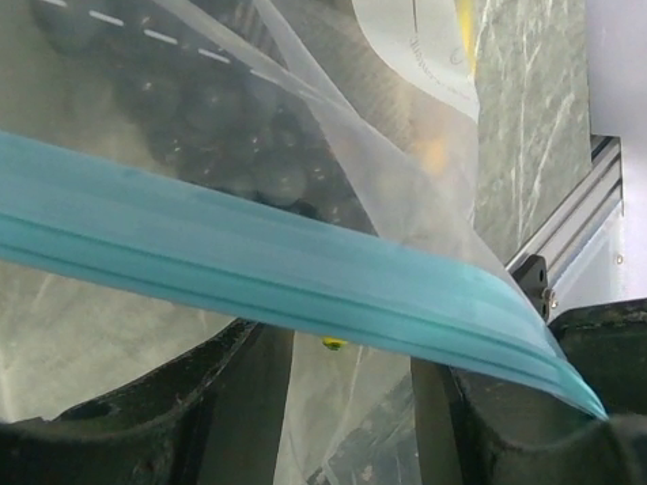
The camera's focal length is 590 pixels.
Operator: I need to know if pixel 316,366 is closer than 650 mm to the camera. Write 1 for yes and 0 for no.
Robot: 1
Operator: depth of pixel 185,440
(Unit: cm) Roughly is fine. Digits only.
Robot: 7
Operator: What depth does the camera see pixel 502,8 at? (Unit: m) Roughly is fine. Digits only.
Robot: 0.38
